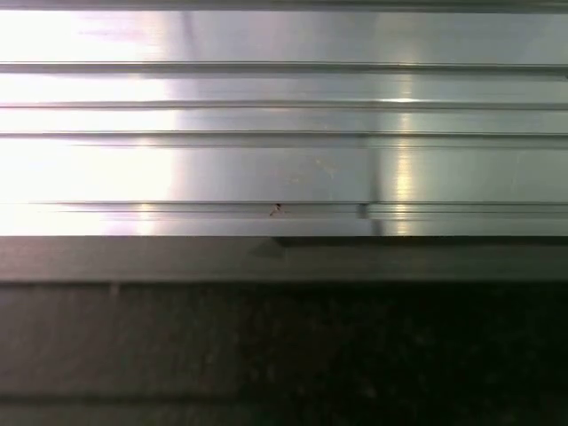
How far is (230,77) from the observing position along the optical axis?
7.66 inches

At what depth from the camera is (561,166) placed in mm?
201

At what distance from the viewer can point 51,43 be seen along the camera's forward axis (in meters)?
0.19

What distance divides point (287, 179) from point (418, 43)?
10.6 centimetres

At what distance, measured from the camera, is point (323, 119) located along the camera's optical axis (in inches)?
7.62

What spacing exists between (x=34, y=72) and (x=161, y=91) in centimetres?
7.3

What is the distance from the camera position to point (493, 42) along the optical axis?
0.20m

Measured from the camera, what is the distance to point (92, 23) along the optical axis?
195 millimetres

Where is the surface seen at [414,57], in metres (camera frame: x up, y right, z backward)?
(0.089, 0.072, -0.194)

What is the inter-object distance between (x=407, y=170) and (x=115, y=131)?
16.9 cm

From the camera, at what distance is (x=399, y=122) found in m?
0.20

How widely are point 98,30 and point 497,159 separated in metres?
0.24

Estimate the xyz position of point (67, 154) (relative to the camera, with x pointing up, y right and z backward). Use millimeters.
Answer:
(36, -125, -201)

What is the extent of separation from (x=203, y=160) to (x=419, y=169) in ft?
0.41

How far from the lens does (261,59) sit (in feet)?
0.64

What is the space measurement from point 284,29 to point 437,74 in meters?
0.09

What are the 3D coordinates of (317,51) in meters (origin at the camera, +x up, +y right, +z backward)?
(0.092, 0.018, -0.195)

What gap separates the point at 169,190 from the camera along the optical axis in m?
0.21
